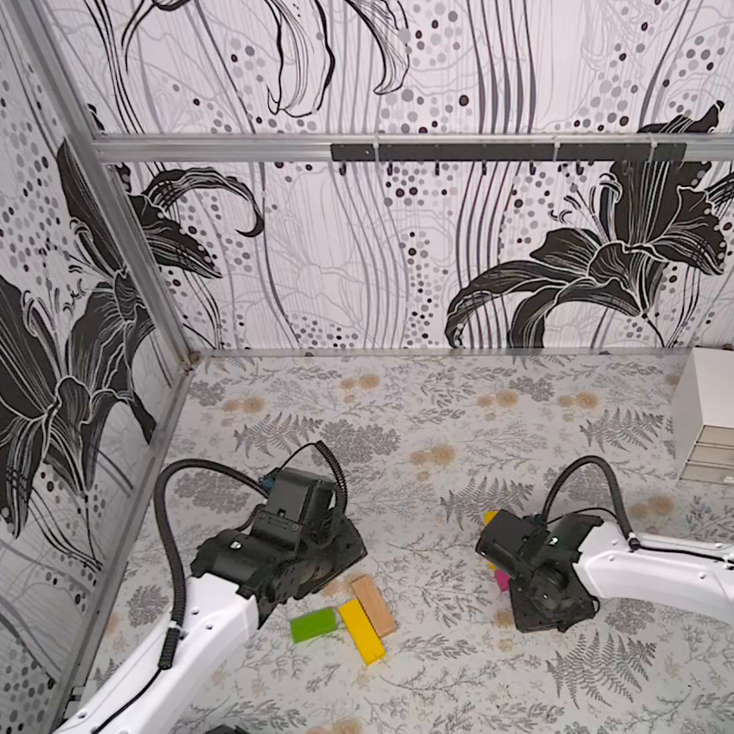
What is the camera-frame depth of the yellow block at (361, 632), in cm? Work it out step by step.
Real span ≈ 9.4 cm
Edge pixels: (344, 603), (378, 661)
Span in pixels = √((378 − 344)² + (661 − 603)²) = 67 px
Focal length ≈ 630 px
Distance = focal length × real span / span in pixels = 630 × 9.4 / 67 = 88.4 cm
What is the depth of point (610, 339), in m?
1.261
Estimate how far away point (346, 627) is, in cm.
88.7
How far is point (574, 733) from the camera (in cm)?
80.4
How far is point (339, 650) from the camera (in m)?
0.875
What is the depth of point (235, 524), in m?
1.000
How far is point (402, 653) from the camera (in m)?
0.873
